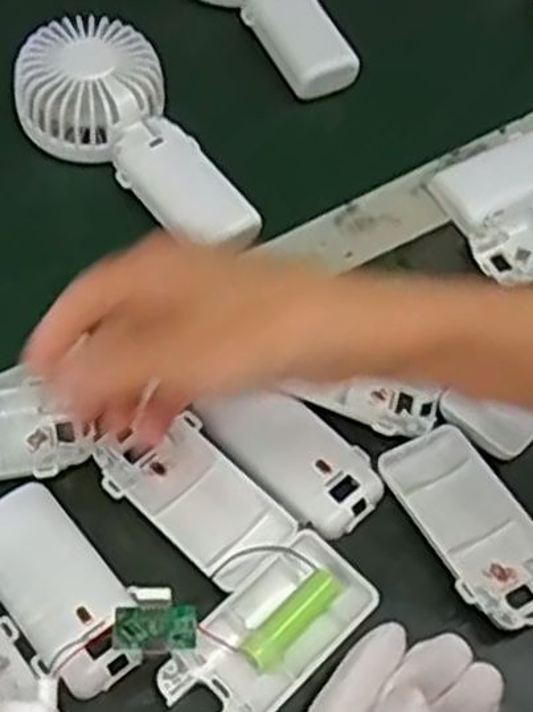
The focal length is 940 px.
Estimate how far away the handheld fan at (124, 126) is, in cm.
54.3
